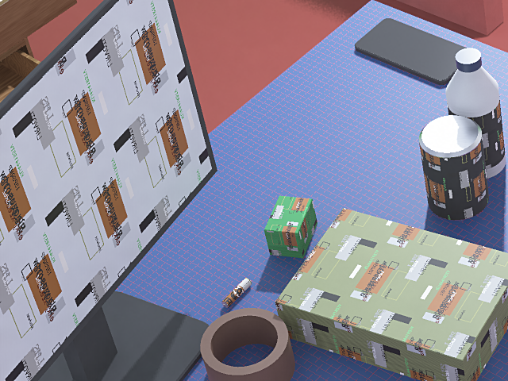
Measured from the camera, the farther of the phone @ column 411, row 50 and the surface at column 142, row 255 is the phone @ column 411, row 50.
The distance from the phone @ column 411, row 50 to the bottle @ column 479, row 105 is 0.3 m.
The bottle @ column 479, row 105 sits 1.9 m from the camera.
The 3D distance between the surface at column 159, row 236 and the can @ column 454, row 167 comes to 0.4 m.
